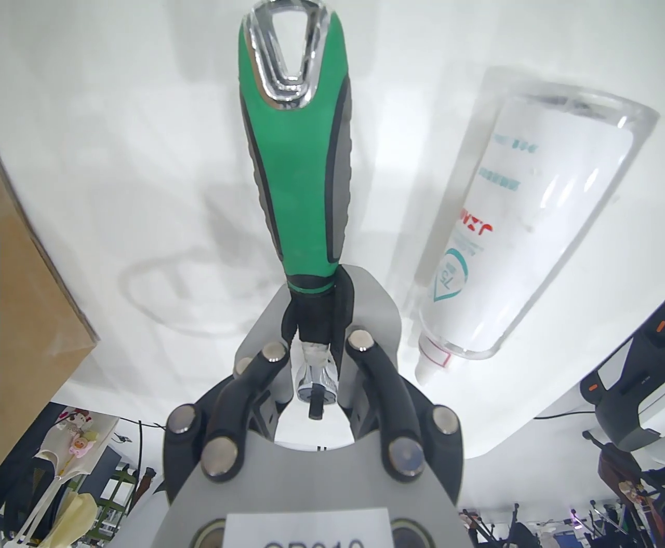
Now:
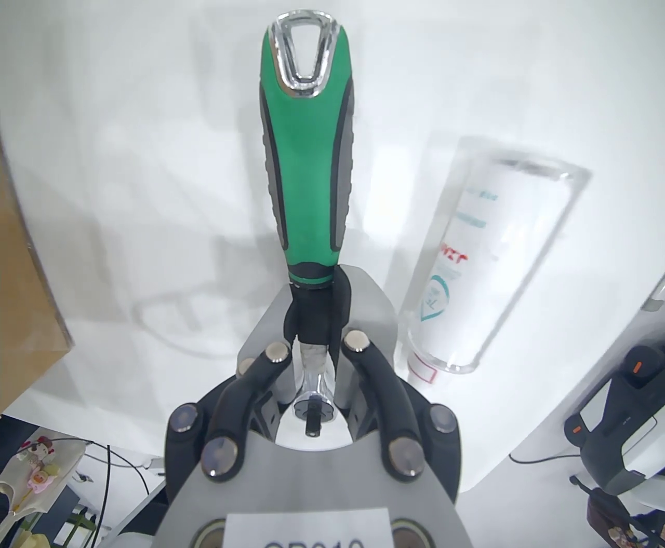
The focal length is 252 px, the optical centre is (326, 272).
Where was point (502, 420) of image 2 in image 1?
[520, 393]
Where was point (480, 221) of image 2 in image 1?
[511, 181]
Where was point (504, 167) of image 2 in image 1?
[545, 107]
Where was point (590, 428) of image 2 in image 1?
[607, 387]
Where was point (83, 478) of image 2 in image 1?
[122, 439]
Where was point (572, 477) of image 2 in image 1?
[585, 432]
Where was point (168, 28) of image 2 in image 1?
out of view
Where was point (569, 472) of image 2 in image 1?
[583, 427]
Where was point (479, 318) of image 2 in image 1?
[504, 300]
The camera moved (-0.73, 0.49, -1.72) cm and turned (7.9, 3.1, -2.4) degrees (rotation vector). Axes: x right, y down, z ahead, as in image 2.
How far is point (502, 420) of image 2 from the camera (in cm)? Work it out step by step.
In image 1: (520, 393)
Lens distortion: too large to triangulate
Depth by eye ≈ 19.5 cm
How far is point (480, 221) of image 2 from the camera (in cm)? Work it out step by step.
In image 1: (511, 181)
Lens distortion: too large to triangulate
Depth by eye ≈ 9.4 cm
